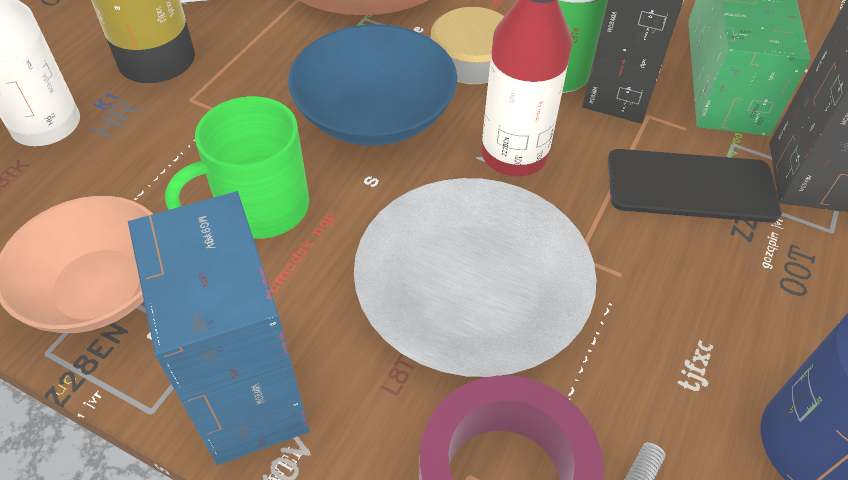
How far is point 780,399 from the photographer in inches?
19.03

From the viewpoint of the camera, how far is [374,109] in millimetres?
698

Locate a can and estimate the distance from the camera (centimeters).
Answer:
(468, 41), 71.3 centimeters

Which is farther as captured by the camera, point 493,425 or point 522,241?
point 522,241

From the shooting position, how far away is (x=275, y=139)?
0.618 metres

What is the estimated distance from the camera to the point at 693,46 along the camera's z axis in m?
0.753

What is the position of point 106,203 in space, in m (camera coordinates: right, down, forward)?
(-0.251, -0.029, 0.585)

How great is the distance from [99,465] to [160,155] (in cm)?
90.4

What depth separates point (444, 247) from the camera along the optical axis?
60.0 centimetres

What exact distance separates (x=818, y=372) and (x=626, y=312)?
6.18 inches

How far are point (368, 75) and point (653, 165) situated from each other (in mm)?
281

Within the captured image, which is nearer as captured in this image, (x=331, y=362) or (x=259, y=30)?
(x=331, y=362)

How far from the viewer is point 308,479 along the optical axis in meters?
0.487

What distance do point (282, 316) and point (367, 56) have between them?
0.288m

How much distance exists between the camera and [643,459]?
1.571ft

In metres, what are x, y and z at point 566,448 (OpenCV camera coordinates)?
(0.089, 0.130, 0.464)

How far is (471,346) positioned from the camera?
53.9 centimetres

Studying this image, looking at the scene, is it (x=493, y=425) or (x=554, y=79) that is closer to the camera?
(x=493, y=425)
